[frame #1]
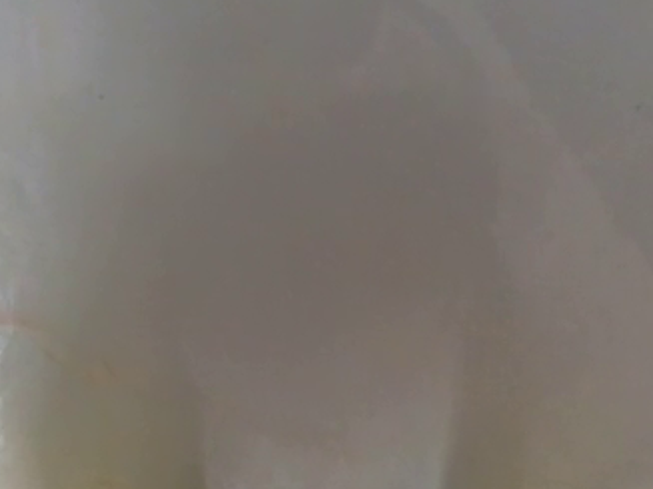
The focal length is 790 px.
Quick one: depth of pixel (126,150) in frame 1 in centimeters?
7.3 centimetres
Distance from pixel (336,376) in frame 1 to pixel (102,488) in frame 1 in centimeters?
2.9 centimetres
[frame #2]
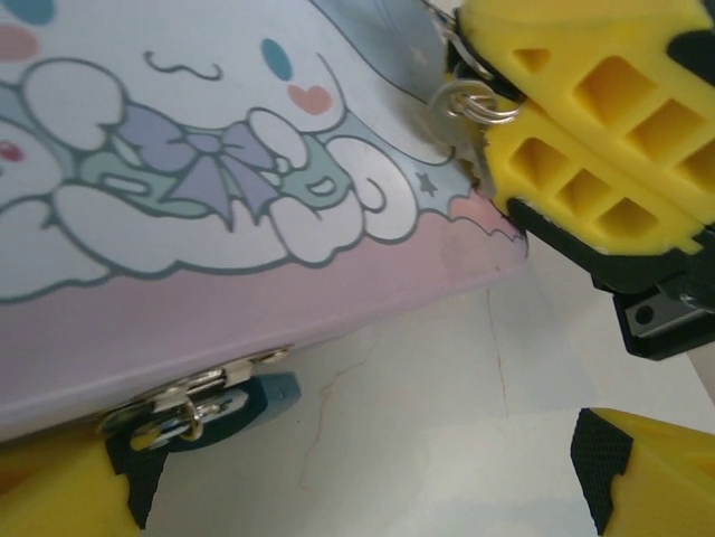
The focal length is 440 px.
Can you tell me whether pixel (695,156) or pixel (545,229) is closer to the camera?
pixel (695,156)
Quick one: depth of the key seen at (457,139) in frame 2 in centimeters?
9.7 centimetres
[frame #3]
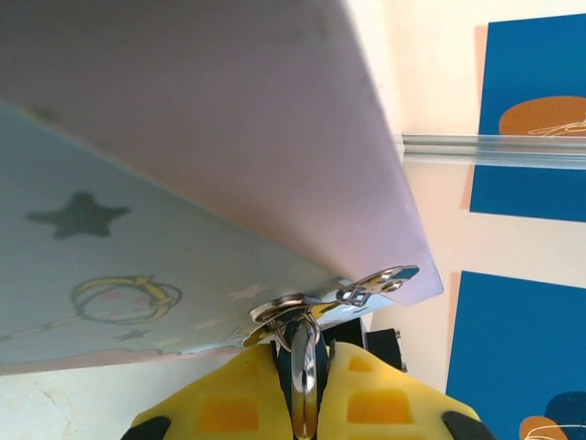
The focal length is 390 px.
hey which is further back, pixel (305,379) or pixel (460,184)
pixel (460,184)
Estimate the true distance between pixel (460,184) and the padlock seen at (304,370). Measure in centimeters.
72.8 centimetres
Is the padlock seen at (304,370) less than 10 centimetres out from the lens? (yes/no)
yes
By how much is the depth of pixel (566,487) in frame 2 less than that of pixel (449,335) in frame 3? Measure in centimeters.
41.4 centimetres
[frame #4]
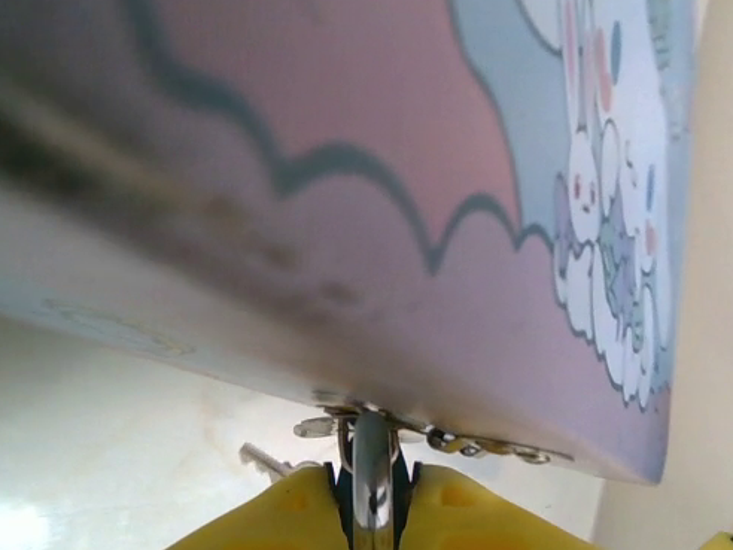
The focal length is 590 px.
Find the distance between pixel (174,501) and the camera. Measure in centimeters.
13.7 centimetres
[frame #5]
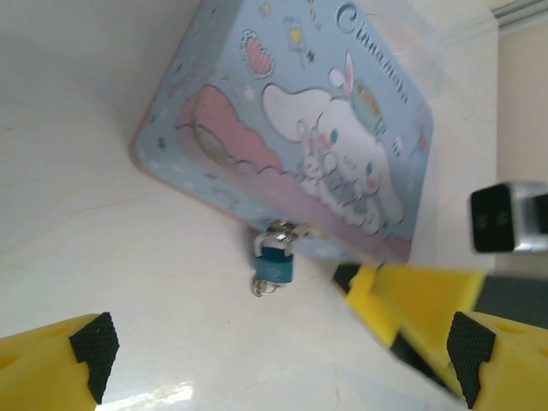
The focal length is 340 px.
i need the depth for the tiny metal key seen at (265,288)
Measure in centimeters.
23.2 centimetres
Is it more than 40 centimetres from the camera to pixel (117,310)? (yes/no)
no
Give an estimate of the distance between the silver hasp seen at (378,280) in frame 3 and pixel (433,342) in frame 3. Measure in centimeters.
60.6 centimetres
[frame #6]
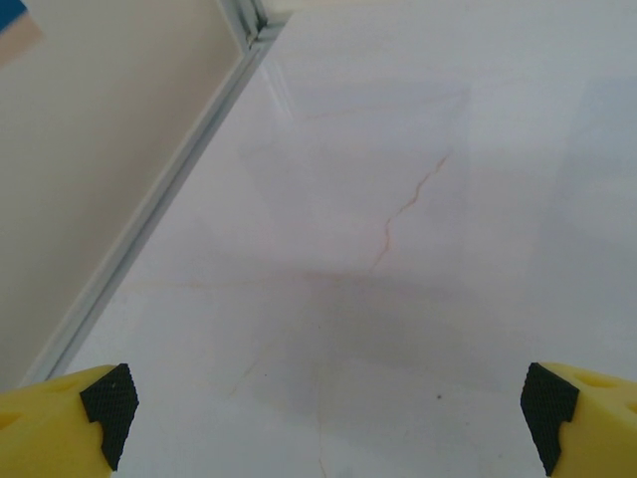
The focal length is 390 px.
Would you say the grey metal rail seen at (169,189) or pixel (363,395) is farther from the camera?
the grey metal rail seen at (169,189)
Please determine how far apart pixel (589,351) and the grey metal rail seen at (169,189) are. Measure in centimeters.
31.8 centimetres
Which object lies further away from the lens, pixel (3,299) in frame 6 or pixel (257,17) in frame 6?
pixel (257,17) in frame 6
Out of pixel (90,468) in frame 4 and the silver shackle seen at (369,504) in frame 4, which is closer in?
the silver shackle seen at (369,504) in frame 4
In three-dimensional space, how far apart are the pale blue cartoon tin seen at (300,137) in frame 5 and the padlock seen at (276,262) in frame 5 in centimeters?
8.4 centimetres
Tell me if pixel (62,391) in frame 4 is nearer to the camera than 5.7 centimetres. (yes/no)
no
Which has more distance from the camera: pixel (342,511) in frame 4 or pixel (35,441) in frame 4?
pixel (35,441) in frame 4
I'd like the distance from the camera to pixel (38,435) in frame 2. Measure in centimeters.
7.9 centimetres
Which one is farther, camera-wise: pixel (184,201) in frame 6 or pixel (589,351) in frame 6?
pixel (184,201) in frame 6
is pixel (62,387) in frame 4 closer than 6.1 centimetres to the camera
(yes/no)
no
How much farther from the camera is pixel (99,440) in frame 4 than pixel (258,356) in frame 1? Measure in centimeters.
3.7 centimetres
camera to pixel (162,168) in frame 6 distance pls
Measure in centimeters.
39.0 centimetres
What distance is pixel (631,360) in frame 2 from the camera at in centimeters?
32.9 centimetres
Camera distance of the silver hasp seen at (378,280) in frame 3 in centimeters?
9.3 centimetres
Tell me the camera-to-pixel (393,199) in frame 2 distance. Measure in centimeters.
7.9 centimetres
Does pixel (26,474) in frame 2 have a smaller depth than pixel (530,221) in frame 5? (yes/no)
yes
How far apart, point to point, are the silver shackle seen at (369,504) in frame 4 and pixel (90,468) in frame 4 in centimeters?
7.4 centimetres
